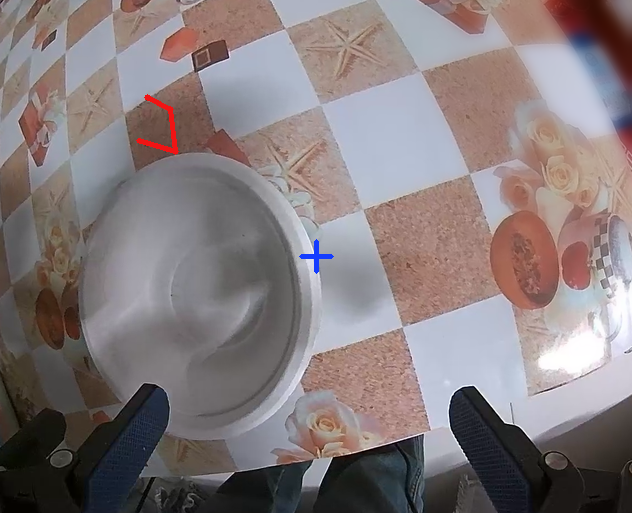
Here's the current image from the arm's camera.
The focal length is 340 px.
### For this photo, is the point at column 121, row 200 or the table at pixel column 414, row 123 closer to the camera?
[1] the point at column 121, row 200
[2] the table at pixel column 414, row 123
[1] the point at column 121, row 200

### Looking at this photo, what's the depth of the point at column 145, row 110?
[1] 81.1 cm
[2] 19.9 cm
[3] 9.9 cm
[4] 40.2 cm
[2] 19.9 cm

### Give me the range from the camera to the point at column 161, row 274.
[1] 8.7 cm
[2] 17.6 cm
[2] 17.6 cm

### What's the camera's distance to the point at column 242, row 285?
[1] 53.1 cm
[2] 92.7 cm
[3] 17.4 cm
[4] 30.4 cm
[3] 17.4 cm

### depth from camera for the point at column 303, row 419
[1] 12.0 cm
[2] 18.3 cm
[2] 18.3 cm

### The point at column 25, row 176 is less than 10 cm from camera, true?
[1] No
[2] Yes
[1] No

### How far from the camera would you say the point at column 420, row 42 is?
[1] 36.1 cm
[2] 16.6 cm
[2] 16.6 cm

